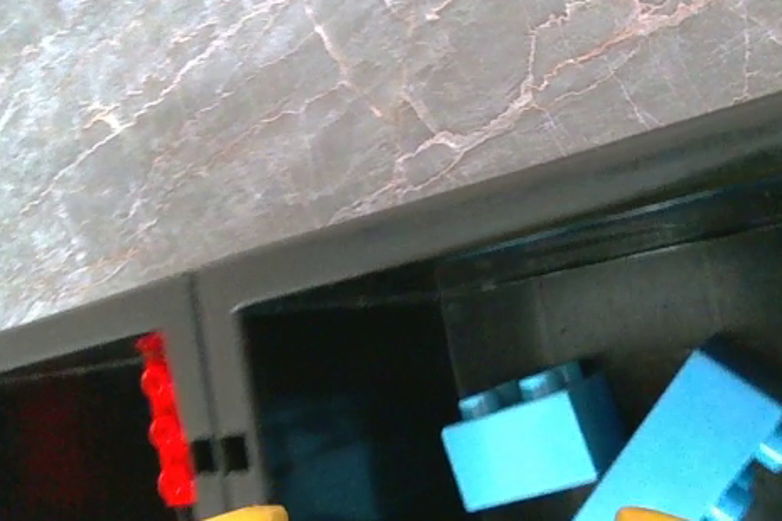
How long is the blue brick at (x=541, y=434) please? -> about 4.1 cm
